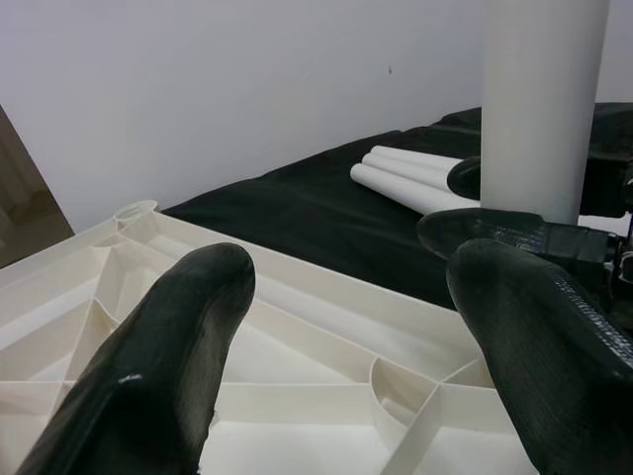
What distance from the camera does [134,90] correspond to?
47.7cm

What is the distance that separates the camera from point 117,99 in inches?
18.56

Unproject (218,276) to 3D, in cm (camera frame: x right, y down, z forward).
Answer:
(-2.2, 0.8, 8.2)

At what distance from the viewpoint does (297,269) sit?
0.326m

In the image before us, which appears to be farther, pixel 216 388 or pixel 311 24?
pixel 311 24

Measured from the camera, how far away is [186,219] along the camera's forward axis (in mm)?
533

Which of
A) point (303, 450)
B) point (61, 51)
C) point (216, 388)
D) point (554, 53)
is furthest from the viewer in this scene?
point (61, 51)

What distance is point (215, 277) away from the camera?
0.267ft

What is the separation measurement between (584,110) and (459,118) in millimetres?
645

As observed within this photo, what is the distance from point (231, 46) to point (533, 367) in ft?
1.794

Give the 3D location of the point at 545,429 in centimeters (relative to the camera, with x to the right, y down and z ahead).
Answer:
(3.7, 3.2, 6.6)

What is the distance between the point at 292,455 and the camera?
0.669 ft

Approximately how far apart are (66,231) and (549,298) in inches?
21.61

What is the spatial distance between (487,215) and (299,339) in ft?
0.542

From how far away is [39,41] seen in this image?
1.371 ft

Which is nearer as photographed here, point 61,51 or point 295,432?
point 295,432

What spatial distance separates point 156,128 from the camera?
501mm

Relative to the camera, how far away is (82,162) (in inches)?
18.60

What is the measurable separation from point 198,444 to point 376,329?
0.718 feet

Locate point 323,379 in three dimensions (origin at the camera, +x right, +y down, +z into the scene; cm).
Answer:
(-0.1, 9.1, 25.3)

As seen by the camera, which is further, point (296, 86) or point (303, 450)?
point (296, 86)

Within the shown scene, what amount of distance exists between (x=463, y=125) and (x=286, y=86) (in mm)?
337

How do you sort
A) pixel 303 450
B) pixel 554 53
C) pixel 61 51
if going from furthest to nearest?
pixel 61 51
pixel 303 450
pixel 554 53
